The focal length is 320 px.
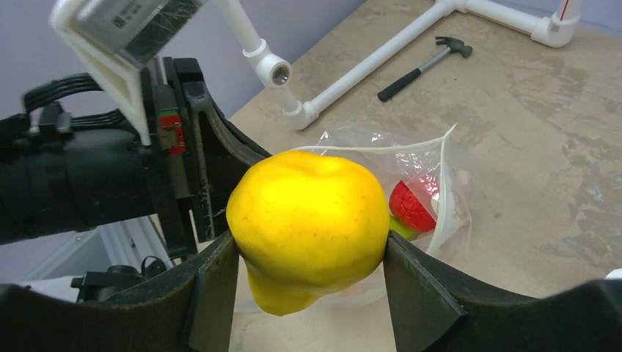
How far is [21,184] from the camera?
14.3 cm

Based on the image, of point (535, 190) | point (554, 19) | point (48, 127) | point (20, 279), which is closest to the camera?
point (48, 127)

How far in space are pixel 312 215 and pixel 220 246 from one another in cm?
3.5

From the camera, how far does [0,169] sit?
14.0 cm

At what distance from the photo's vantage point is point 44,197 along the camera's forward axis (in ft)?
0.481

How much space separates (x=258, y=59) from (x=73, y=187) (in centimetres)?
31.1

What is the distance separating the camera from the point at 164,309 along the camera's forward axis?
2.65 inches

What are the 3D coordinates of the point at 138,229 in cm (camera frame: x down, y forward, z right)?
(8.8, 56.6, -32.0)

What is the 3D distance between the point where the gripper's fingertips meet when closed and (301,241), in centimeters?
3.4

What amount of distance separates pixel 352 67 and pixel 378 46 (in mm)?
65

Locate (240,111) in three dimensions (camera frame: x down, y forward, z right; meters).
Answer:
(-0.136, 0.632, -0.151)

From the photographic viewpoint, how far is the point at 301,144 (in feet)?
1.776

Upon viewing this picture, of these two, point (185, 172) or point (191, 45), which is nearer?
point (185, 172)

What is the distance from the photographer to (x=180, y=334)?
0.248 ft

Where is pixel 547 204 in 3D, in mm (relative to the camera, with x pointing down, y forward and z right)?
(28, 376, 275)

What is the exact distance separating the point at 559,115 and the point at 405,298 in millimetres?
453

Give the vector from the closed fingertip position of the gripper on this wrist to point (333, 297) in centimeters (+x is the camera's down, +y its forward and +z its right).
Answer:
(12.2, 25.5, 2.3)

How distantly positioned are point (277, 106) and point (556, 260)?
48.3 centimetres

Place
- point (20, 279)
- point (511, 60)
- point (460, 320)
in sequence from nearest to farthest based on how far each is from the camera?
point (460, 320) < point (511, 60) < point (20, 279)

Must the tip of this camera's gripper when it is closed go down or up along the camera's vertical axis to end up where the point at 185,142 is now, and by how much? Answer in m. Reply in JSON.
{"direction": "up", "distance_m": 0.043}

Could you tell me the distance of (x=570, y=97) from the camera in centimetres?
43.1

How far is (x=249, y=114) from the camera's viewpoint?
24.44 inches

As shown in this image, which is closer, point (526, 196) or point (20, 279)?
point (526, 196)

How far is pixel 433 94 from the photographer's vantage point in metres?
0.505

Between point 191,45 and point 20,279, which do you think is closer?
point 191,45

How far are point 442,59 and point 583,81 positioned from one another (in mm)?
197

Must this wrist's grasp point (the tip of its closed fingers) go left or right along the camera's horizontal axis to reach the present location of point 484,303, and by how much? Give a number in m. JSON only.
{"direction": "right", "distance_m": 0.032}
